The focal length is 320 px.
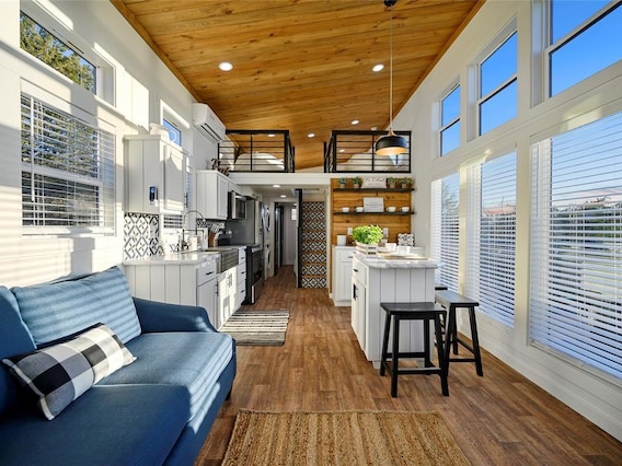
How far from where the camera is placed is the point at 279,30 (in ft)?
11.3

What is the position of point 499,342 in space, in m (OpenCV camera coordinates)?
(1.82, 1.06, 3.06)

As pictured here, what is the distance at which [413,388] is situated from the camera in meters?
2.48

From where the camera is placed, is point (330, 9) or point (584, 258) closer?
point (584, 258)

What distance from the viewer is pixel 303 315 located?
4.67 metres

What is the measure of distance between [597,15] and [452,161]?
201cm

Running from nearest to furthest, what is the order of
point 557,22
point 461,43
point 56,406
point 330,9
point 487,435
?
point 56,406
point 487,435
point 557,22
point 330,9
point 461,43

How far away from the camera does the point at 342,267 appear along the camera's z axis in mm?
5270

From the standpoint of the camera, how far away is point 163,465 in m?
1.26

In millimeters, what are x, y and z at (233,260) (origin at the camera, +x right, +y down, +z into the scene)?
(-1077, 390, 4418)

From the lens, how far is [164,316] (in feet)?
7.37

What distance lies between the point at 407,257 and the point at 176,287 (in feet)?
7.01

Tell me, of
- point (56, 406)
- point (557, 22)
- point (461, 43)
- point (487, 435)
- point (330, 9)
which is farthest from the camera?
point (461, 43)

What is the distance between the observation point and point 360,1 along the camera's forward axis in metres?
3.23

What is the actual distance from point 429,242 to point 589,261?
274cm

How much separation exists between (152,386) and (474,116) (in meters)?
4.11

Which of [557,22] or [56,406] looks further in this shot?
[557,22]

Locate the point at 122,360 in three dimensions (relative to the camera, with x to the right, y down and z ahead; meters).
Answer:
(-0.98, 0.66, 1.65)

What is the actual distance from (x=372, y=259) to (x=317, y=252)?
4.20m

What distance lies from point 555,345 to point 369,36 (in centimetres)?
376

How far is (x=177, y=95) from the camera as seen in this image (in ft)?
13.3

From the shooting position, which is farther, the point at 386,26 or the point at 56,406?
the point at 386,26

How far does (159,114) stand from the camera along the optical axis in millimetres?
3555
